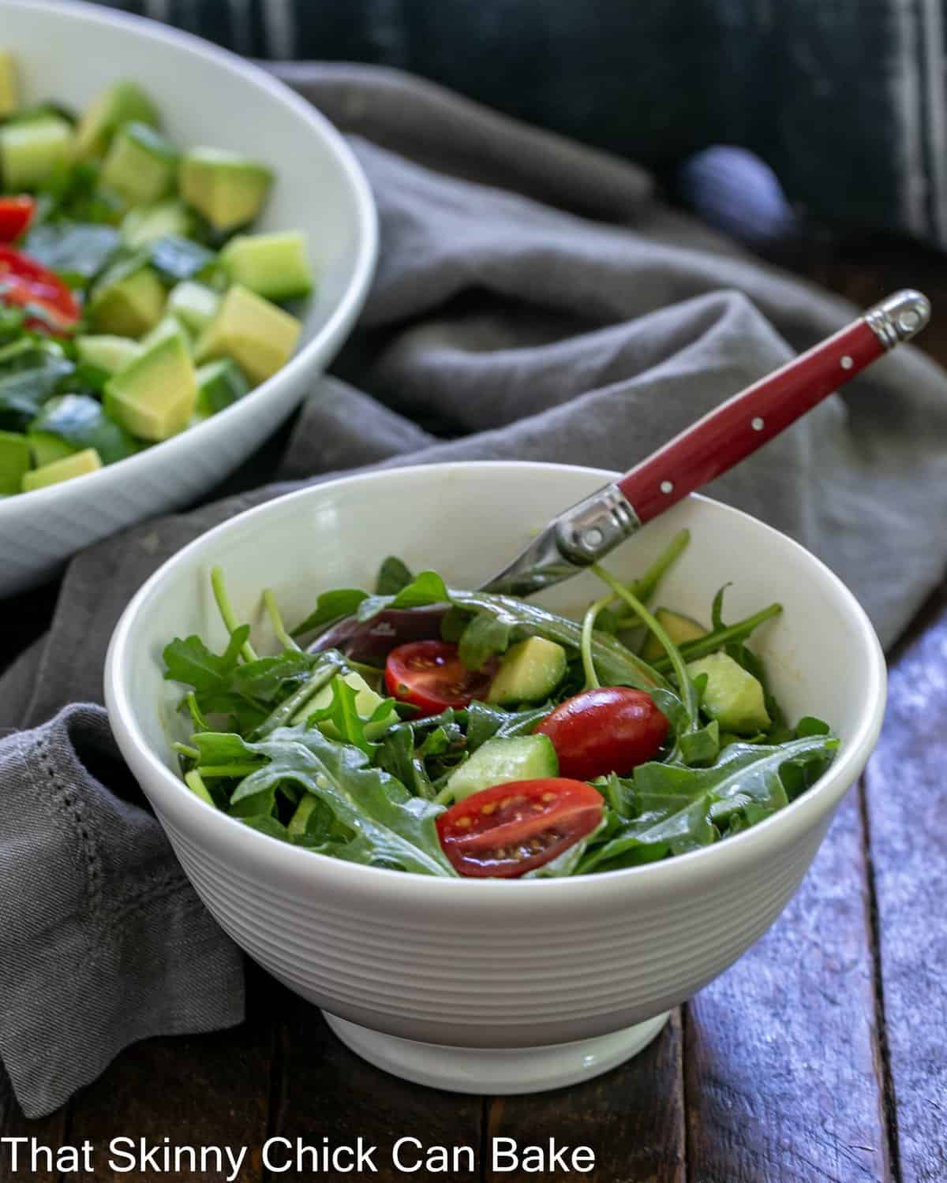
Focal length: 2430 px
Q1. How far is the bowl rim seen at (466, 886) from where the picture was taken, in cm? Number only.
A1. 43.4

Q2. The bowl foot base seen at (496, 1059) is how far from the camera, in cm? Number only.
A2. 49.6

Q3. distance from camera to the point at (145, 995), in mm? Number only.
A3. 519

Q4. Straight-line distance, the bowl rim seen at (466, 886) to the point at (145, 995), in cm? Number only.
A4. 11.4

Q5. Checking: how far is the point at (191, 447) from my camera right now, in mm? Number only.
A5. 612

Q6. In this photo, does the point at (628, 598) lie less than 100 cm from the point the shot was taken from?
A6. Yes.

